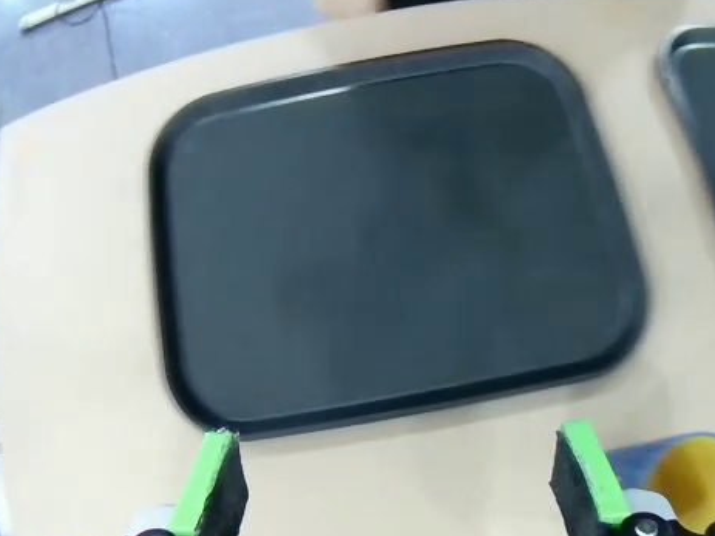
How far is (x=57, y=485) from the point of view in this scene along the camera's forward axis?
0.38 meters

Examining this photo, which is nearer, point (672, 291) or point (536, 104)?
point (672, 291)

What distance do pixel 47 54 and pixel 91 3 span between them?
0.765ft

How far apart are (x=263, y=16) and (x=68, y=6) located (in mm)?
763

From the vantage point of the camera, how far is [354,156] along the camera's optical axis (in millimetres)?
413

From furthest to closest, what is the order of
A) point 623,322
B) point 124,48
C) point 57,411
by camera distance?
point 124,48 > point 57,411 > point 623,322

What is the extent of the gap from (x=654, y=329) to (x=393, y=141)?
0.778 feet

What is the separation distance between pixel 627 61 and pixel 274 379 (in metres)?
0.38

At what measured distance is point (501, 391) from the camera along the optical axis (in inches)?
13.59

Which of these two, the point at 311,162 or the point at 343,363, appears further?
the point at 311,162

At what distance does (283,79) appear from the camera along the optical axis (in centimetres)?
42.6

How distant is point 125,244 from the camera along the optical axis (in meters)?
0.42

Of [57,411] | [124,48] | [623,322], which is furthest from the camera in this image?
[124,48]

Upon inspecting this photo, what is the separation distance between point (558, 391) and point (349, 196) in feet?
0.66

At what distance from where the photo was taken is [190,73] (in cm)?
45.6

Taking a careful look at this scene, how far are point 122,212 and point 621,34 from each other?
44.9 cm

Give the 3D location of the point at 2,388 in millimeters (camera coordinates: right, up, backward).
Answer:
(-305, -99, -404)

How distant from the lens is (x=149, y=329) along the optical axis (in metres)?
0.40

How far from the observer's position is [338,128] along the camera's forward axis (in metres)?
0.42

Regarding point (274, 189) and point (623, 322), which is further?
point (274, 189)

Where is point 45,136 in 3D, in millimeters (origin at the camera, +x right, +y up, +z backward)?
(-294, 124, -461)

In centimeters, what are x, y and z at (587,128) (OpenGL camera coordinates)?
(17.3, 10.7, -39.2)

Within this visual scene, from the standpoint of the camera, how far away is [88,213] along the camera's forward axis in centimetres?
43.3
